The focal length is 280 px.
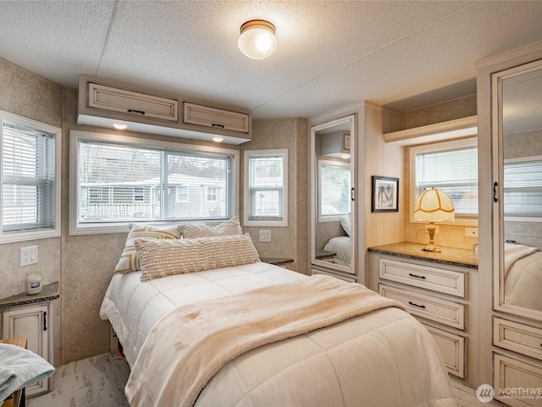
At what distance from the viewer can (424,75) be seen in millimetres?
2392

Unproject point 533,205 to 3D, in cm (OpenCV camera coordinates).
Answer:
(177, 1, 198)

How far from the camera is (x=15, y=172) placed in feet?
7.03

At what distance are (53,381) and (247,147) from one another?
2916mm

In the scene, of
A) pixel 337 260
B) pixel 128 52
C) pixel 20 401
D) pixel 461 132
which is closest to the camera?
pixel 20 401

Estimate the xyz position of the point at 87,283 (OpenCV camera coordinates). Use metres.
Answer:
(-1.72, 0.75, 2.56)

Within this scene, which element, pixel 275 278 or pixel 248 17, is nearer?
pixel 248 17

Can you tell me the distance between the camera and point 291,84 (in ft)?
8.36

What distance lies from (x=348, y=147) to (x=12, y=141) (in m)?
3.03

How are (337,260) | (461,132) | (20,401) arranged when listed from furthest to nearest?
(337,260) > (461,132) > (20,401)

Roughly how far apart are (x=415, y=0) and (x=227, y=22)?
1016 mm

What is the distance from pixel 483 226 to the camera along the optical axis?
2187 mm

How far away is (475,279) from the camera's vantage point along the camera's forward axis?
2.26m

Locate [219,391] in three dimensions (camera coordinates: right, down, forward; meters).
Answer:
(-0.19, 0.68, 1.01)

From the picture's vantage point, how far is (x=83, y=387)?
214 centimetres

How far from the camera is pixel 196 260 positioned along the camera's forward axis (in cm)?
234

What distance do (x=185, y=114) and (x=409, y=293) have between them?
2721 millimetres

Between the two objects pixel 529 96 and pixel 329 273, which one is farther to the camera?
pixel 329 273

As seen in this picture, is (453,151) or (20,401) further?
(453,151)

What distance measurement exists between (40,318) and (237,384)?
6.35ft

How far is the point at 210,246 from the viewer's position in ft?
8.12

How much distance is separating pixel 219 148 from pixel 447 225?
2.66m

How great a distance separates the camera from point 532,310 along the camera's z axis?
6.43 feet
